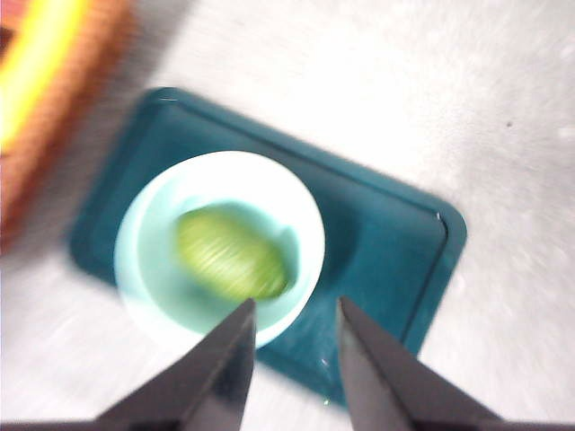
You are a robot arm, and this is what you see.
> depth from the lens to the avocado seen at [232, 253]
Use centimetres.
24.3
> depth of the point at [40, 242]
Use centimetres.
31.3
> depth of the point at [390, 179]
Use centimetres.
29.2
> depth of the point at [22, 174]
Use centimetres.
27.6
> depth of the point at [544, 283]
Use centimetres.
27.5
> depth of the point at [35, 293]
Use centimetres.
30.7
